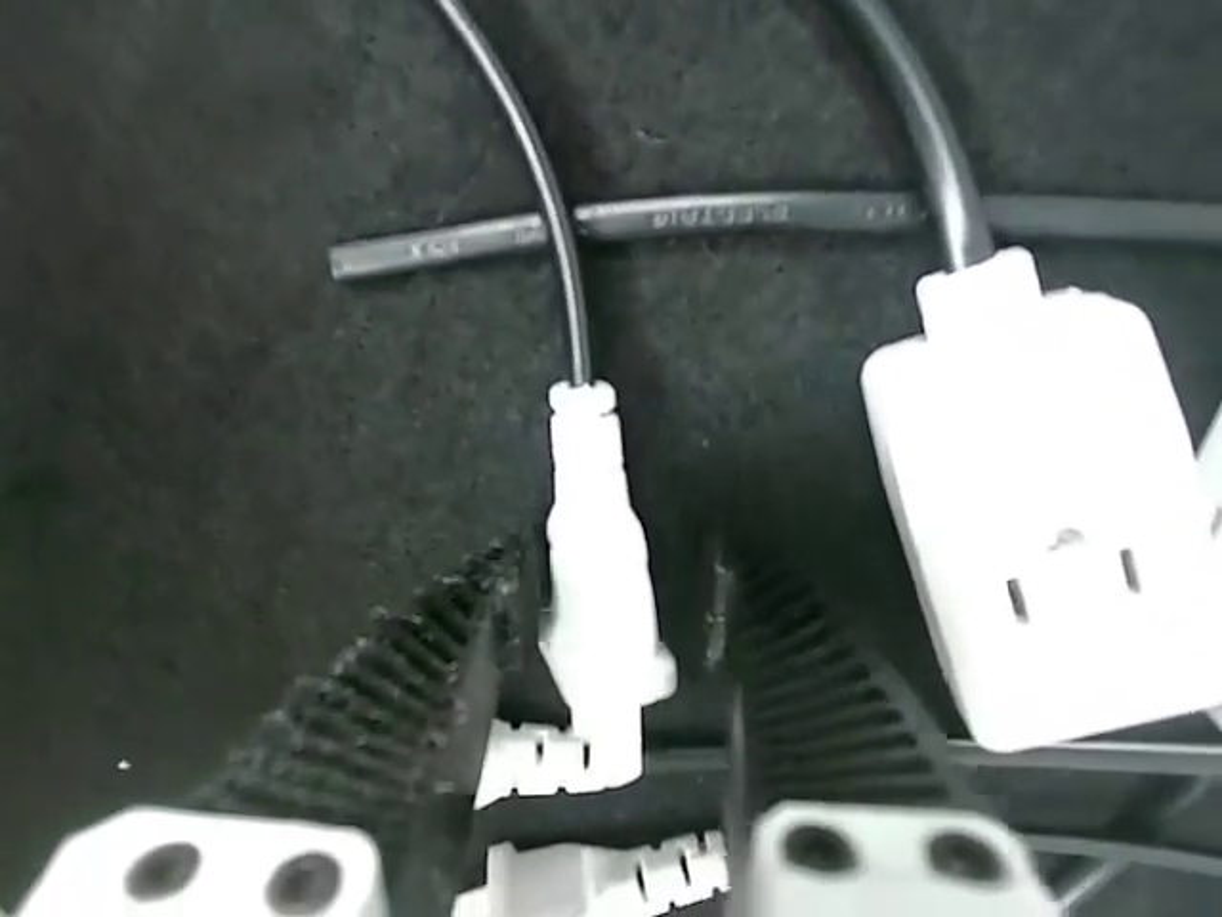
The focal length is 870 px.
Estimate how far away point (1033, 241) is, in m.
0.105
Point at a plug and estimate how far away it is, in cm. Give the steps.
Location: (1045, 495)
Edge pixels: (977, 267), (1118, 727)
Span in pixels = √((1118 - 977)² + (727 - 267)²) = 481 px
Real span ≈ 5.7 cm
Distance from the camera = focal length × real span / span in pixels = 870 × 5.7 / 481 = 10.3 cm
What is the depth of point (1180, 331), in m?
0.108
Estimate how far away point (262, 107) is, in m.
0.103
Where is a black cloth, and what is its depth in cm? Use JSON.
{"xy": [249, 447], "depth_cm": 12.1}
